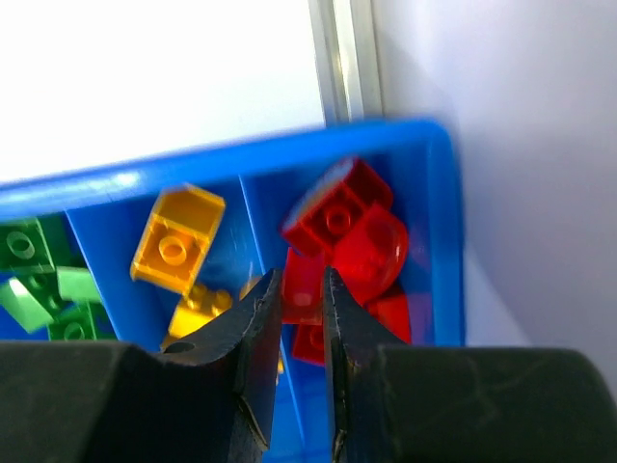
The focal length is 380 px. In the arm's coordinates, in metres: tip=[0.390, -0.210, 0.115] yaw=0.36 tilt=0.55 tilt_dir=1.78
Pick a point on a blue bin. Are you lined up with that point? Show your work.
Blue bin: pixel (255, 192)
Going straight down, the gripper lands at: (302, 276)
Error right in the picture ≈ -0.021 m
Error up in the picture ≈ 0.021 m
Picture right, in the arm's axes = (cos(yaw), sin(yaw)) = (cos(0.36), sin(0.36)) = (0.936, 0.352)
Picture up, in the arm's axes = (-sin(yaw), cos(yaw)) = (-0.352, 0.936)
Move = error right × picture right + error up × picture up = -0.021 × (0.936, 0.352) + 0.021 × (-0.352, 0.936) = (-0.027, 0.012) m
Target = tip + move = (0.390, -0.210) + (-0.027, 0.012) = (0.363, -0.198) m
Length of the move = √((-0.027)² + 0.012²) = 0.030 m
Lined up (within 0.02 m)? 0.030 ≥ 0.02, so no
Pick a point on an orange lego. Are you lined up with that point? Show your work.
Orange lego: pixel (183, 224)
Going straight down, the gripper lands at: (302, 276)
Error right in the picture ≈ -0.060 m
Error up in the picture ≈ 0.005 m
Picture right, in the arm's axes = (cos(yaw), sin(yaw)) = (cos(0.36), sin(0.36)) = (0.936, 0.352)
Picture up, in the arm's axes = (-sin(yaw), cos(yaw)) = (-0.352, 0.936)
Move = error right × picture right + error up × picture up = -0.060 × (0.936, 0.352) + 0.005 × (-0.352, 0.936) = (-0.058, -0.016) m
Target = tip + move = (0.390, -0.210) + (-0.058, -0.016) = (0.332, -0.226) m
Length of the move = √((-0.058)² + (-0.016)²) = 0.060 m
Lined up (within 0.02 m)? 0.060 ≥ 0.02, so no
